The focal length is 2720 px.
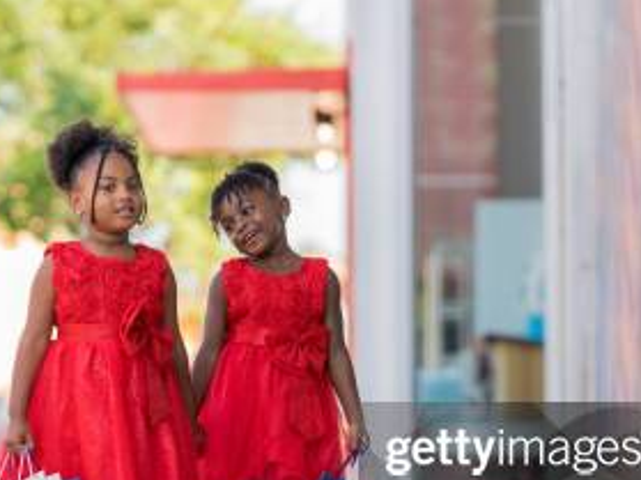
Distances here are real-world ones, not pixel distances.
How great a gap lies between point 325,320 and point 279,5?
3237 centimetres

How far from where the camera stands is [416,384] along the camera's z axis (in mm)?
18746

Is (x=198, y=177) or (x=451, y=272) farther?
(x=198, y=177)

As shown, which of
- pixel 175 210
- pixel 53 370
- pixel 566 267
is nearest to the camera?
pixel 53 370

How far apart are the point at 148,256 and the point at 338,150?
572 inches

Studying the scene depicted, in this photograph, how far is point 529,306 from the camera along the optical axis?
18832 mm

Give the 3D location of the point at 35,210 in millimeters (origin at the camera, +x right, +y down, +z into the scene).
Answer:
(-3890, -409, 37137)

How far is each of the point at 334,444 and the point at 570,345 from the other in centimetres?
612

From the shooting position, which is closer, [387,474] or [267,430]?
[267,430]

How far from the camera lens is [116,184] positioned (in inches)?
306

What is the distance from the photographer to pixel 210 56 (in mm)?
39212

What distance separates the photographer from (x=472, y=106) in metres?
19.5

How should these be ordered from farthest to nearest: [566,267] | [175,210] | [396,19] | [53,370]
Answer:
[175,210] > [396,19] > [566,267] > [53,370]

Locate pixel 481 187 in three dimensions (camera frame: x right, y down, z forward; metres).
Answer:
(1.14, -0.38, 19.44)

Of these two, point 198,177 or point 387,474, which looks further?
point 198,177

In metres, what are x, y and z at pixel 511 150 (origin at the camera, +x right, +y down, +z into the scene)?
(1.35, -0.63, 19.34)

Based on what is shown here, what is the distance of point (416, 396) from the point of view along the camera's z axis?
60.7 feet

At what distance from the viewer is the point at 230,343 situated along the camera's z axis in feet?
26.6

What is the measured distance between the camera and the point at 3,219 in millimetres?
37275

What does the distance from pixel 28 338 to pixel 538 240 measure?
1170 centimetres

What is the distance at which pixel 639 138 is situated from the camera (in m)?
12.1

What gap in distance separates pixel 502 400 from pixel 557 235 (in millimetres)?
3973

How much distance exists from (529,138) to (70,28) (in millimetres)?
21465
